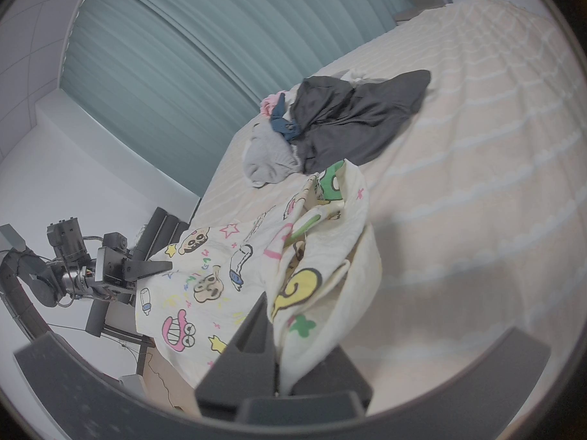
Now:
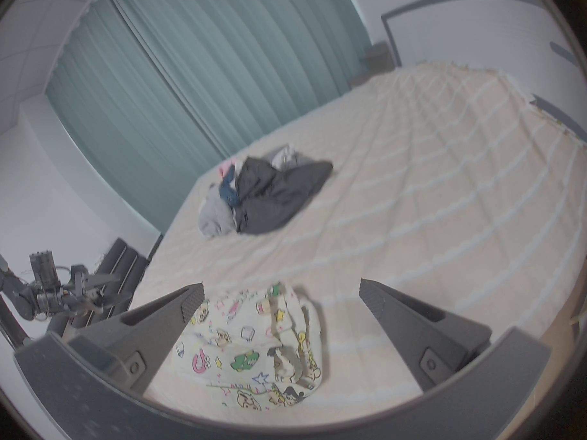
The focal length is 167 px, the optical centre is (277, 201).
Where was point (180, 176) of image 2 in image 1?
[215, 136]
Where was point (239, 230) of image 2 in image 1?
[304, 170]
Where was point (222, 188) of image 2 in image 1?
[273, 120]
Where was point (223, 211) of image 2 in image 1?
[279, 147]
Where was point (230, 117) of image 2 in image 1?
[263, 63]
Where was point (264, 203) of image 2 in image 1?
[344, 126]
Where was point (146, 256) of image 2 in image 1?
[187, 221]
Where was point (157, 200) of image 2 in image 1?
[193, 165]
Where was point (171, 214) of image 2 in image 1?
[209, 178]
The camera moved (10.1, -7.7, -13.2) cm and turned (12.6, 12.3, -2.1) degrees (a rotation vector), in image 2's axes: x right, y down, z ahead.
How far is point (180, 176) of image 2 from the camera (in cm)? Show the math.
In image 1: (215, 136)
Lens distortion: too large to triangulate
Depth by eye ≈ 175.7 cm
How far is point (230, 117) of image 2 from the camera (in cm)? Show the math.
In image 1: (263, 63)
Lens distortion: too large to triangulate
Depth by eye ≈ 140.2 cm
